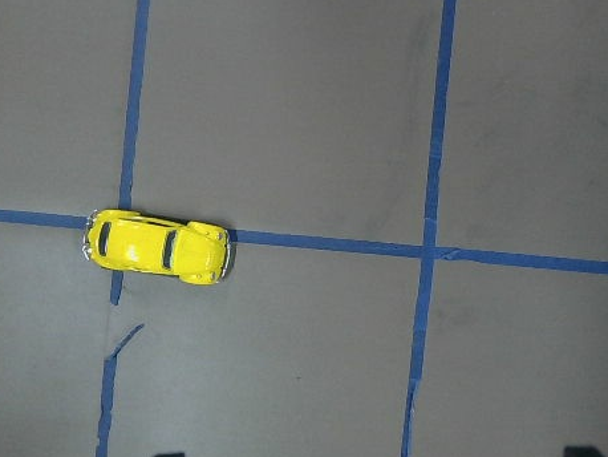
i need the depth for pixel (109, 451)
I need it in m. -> 0.502 m
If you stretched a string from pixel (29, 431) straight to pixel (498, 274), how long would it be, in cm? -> 40.0 cm
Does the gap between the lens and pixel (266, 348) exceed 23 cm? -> yes
